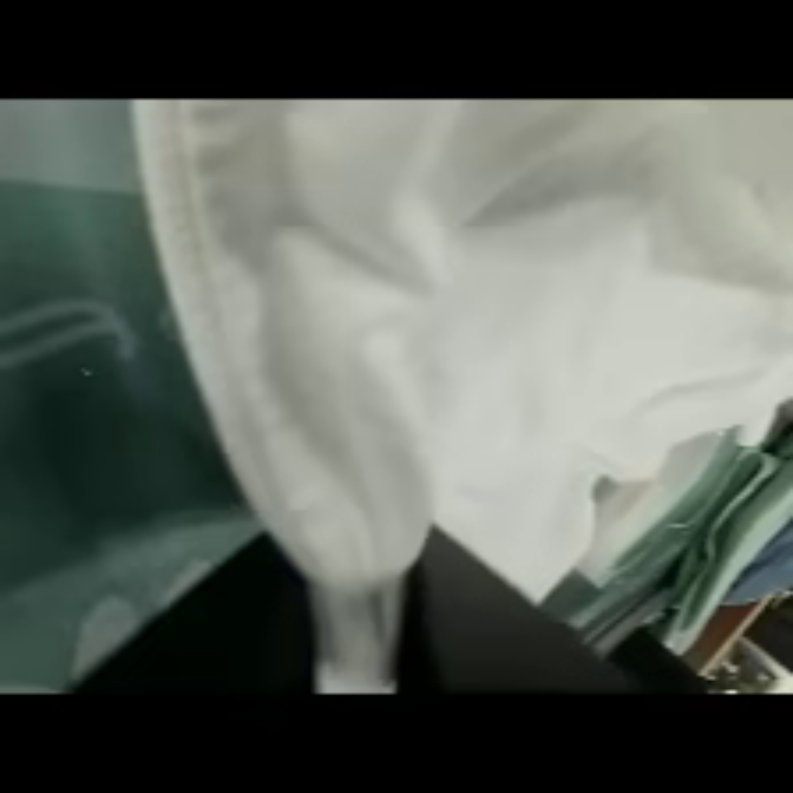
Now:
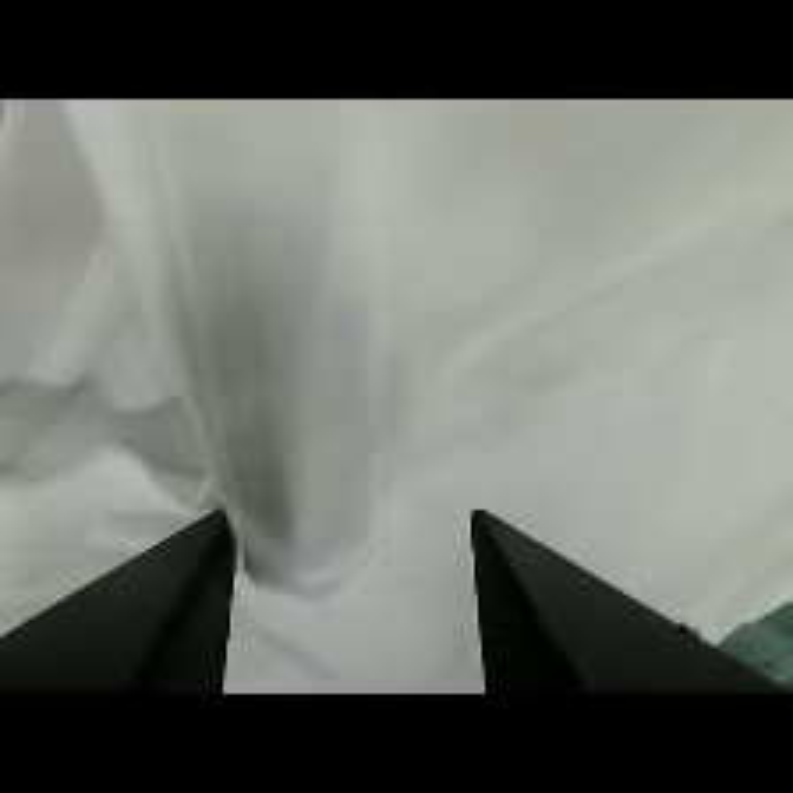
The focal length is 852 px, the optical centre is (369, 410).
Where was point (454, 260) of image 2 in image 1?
out of view
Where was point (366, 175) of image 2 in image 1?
out of view
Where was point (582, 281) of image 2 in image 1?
out of view
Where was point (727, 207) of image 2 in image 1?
out of view
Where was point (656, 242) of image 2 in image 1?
out of view
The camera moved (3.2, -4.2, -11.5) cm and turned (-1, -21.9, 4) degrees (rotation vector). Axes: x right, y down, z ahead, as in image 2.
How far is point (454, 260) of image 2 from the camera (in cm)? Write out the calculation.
Match in image 1: out of view, so can't triangulate
Depth by eye ≈ 20.5 cm
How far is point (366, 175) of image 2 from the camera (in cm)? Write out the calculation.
Match in image 1: out of view, so can't triangulate
Depth by eye ≈ 17.8 cm
